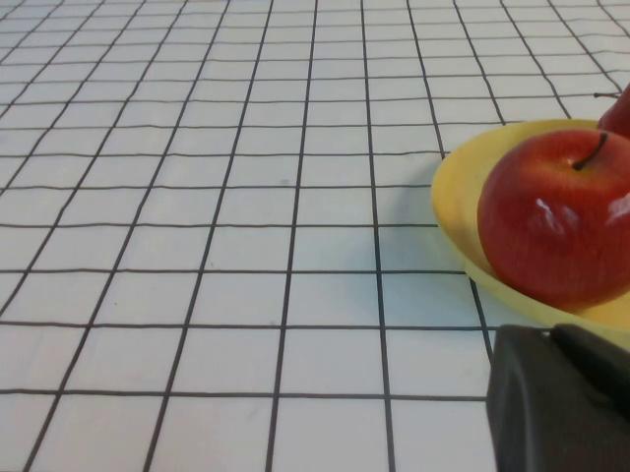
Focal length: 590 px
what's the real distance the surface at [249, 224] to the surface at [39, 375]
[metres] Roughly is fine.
That's roughly 0.14 metres.
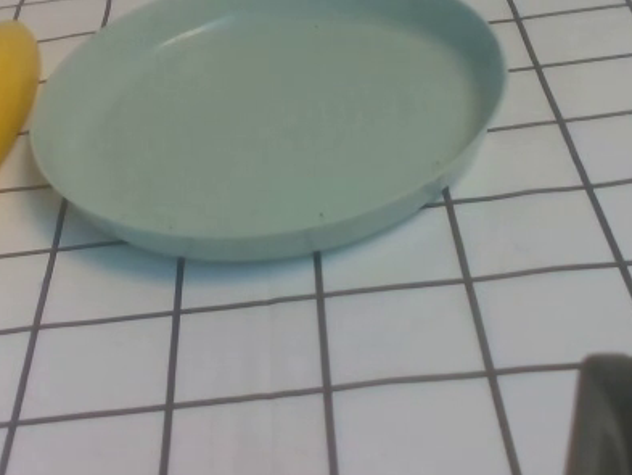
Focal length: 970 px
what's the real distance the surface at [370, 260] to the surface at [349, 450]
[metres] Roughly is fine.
That's roughly 0.08 metres.
